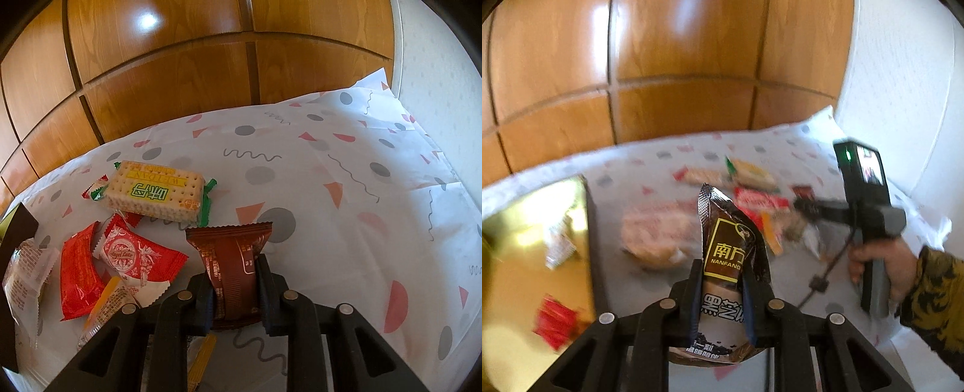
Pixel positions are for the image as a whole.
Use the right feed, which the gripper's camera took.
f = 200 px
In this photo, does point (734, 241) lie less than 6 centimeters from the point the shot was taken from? no
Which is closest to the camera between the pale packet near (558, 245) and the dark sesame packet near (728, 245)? the dark sesame packet
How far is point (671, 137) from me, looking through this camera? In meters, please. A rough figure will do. 0.49 meters
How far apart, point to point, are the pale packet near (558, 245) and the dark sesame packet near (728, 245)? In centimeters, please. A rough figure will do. 22 centimeters
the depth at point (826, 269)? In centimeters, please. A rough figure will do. 22 centimeters
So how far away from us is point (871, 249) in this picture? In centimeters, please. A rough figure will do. 16 centimeters
